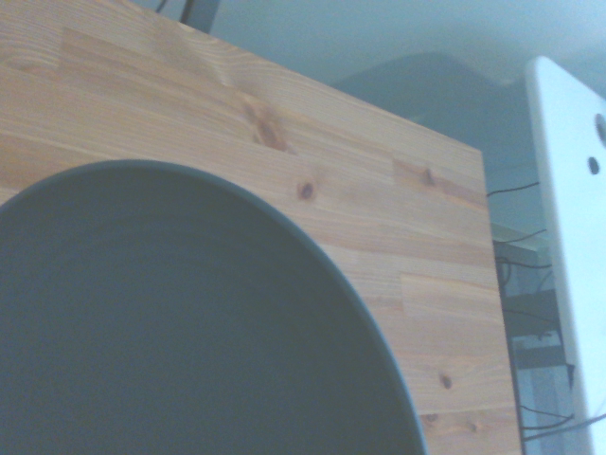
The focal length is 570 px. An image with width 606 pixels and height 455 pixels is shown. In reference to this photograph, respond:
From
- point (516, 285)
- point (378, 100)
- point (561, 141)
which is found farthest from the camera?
point (516, 285)

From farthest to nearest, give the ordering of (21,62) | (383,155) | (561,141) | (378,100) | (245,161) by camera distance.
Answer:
1. (378,100)
2. (561,141)
3. (383,155)
4. (245,161)
5. (21,62)

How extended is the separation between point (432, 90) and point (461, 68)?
81 millimetres

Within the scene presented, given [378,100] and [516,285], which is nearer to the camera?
[378,100]

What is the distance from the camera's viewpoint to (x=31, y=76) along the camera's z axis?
1.245ft

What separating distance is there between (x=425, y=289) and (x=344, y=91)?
2.088 feet

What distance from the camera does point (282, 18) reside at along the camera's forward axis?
0.930m

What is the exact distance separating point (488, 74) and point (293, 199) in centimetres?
74.7

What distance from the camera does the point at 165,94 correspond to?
17.49 inches

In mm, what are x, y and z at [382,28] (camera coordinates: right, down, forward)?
(136, -342, 959)

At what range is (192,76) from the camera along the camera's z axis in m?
0.465

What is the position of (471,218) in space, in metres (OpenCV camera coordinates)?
(0.205, -0.019, 0.689)

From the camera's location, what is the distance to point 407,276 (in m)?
0.585

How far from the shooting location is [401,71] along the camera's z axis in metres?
1.078

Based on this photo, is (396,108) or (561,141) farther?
(396,108)

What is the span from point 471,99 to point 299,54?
15.35 inches

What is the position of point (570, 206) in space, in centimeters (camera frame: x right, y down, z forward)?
(39.3, -4.1, 84.1)

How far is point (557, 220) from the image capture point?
0.809 m

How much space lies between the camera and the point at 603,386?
2.563 ft

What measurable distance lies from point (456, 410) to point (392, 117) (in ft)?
1.042

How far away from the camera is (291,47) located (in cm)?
100.0

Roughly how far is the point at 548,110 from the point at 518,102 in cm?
35.6
